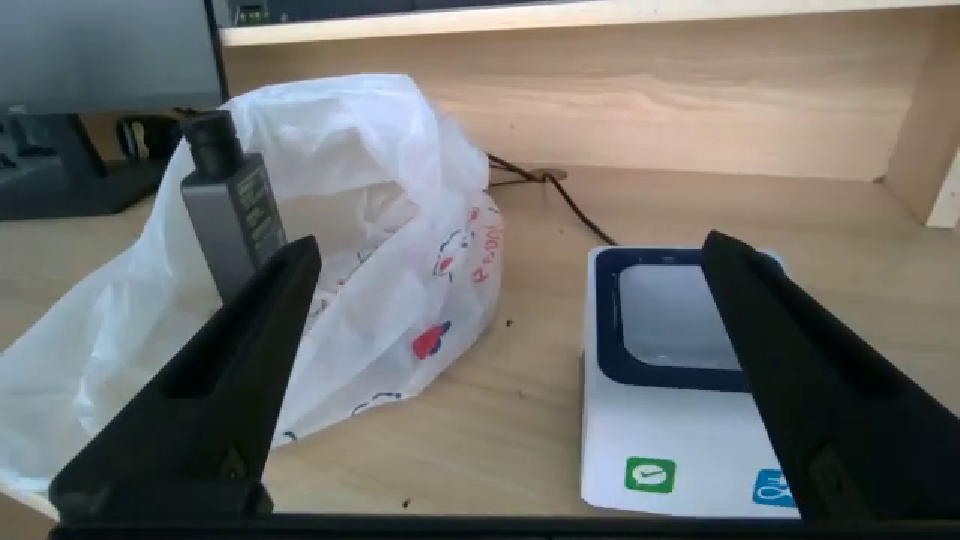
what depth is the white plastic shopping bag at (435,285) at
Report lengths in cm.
29.8 cm.
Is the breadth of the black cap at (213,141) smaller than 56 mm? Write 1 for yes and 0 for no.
1
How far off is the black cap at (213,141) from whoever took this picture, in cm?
Roughly 33.5 cm from the viewpoint.
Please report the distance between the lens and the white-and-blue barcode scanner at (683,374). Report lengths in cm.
About 19.5 cm from the camera.
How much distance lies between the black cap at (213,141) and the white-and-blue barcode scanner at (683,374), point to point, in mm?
Looks like 323 mm.
